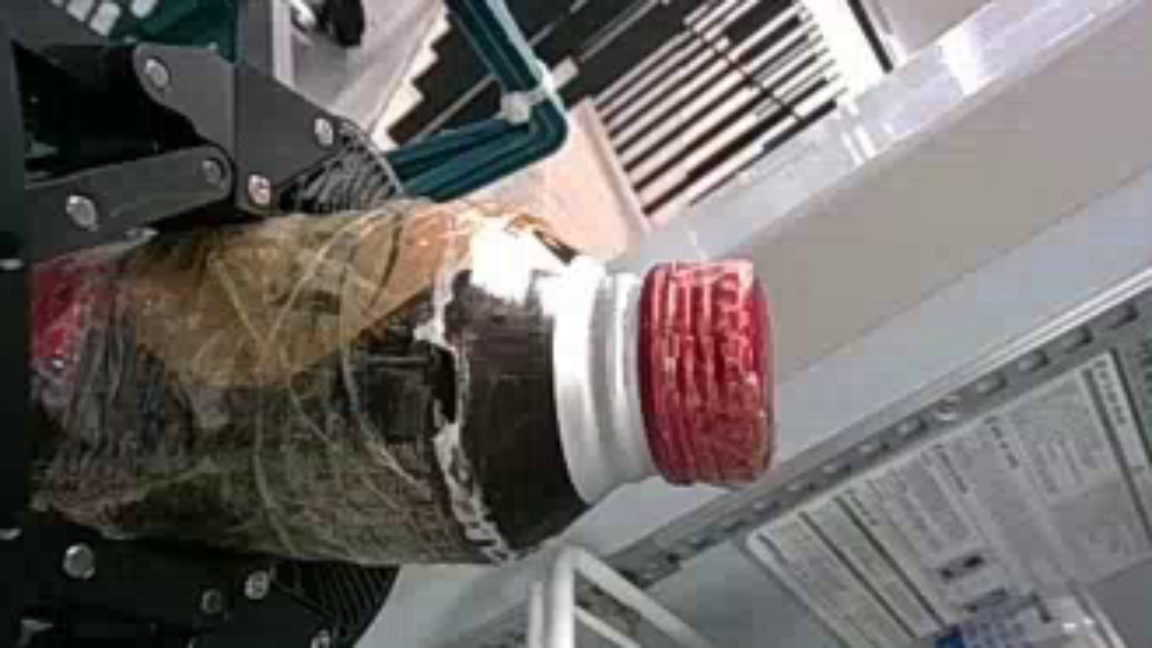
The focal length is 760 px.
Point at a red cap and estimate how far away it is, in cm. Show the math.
Pixel: (702, 306)
Edges: (707, 264), (707, 481)
Size in the image = 481 - 264 = 217 px
Real size ~ 3.5 cm
Distance from the camera = focal length * real size / size in the image = 760 * 3.5 / 217 = 12.3 cm
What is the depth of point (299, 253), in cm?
12.9
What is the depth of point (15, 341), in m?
0.081
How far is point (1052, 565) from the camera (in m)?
0.316
